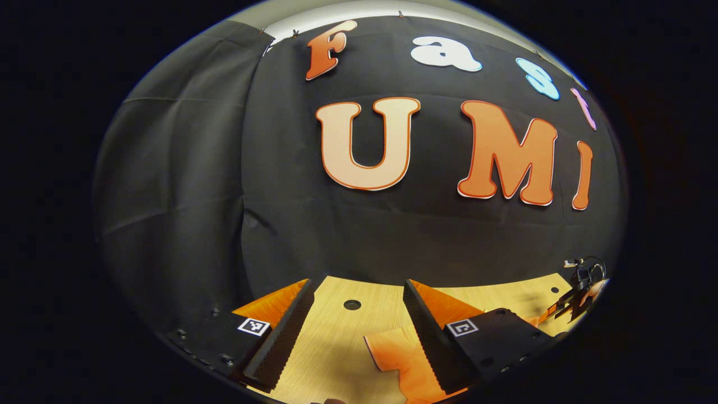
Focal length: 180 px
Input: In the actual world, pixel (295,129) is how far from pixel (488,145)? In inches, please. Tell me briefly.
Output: Taking depth into account, pixel (295,129) and pixel (488,145) are 24.9 inches apart.
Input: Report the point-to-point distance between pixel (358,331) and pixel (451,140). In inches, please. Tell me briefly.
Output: Pixel (358,331) and pixel (451,140) are 26.2 inches apart.
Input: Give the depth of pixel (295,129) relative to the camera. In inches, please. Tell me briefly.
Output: Pixel (295,129) lies at roughly 22.4 inches from the camera.
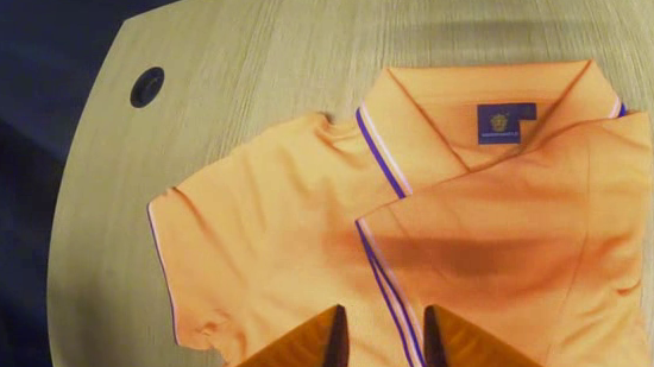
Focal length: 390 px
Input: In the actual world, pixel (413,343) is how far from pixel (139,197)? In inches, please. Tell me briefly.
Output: Taking depth into account, pixel (413,343) and pixel (139,197) are 11.5 inches apart.
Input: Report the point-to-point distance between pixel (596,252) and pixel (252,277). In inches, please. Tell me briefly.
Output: Pixel (596,252) and pixel (252,277) are 9.4 inches apart.
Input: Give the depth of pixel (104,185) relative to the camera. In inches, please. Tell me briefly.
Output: Pixel (104,185) lies at roughly 15.1 inches from the camera.
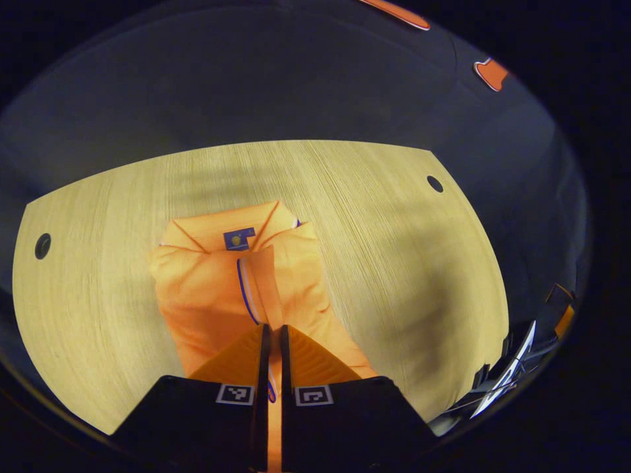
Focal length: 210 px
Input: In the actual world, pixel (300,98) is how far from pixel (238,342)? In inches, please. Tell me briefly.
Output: Taking depth into account, pixel (300,98) and pixel (238,342) are 14.9 inches apart.
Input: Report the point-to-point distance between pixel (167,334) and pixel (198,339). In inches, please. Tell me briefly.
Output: Pixel (167,334) and pixel (198,339) are 1.8 inches apart.
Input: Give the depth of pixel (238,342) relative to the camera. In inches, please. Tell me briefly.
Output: Pixel (238,342) lies at roughly 4.4 inches from the camera.
